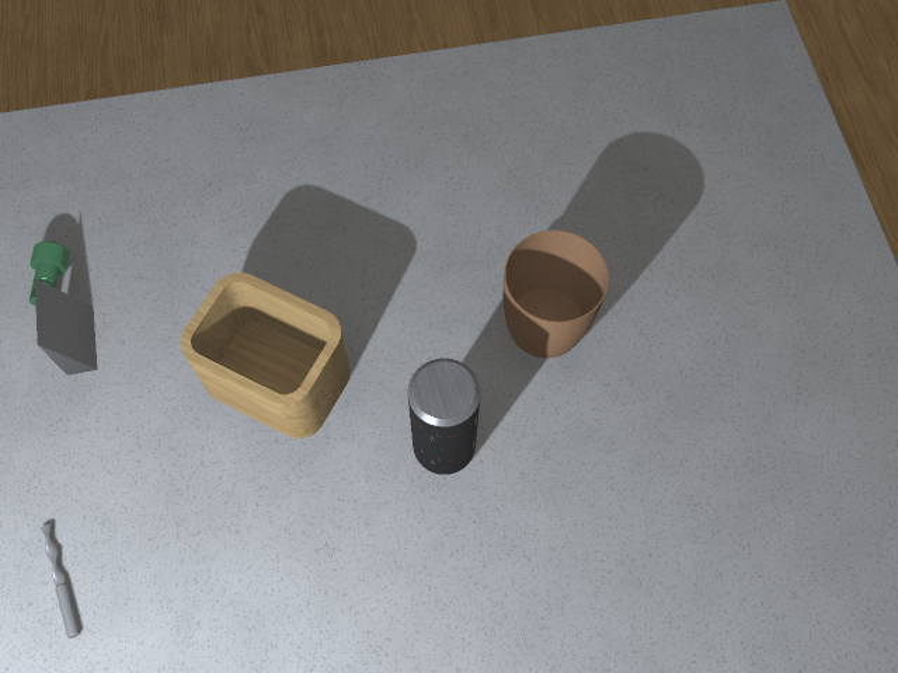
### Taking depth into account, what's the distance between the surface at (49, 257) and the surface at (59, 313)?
0.07 m

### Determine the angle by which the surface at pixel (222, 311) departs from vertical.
0°

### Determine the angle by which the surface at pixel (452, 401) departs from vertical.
90°

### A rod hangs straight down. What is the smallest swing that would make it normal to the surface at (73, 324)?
69°

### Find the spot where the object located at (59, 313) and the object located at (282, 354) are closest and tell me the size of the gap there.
0.10 m

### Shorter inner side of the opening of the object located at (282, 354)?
0.07 m

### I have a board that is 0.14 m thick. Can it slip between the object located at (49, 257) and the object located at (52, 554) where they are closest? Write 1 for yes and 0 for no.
1

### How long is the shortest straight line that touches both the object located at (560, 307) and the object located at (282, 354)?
0.14 m

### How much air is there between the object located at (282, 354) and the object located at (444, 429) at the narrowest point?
0.07 m

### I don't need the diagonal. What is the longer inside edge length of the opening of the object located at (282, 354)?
0.10 m

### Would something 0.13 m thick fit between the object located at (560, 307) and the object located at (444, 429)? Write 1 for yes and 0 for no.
0

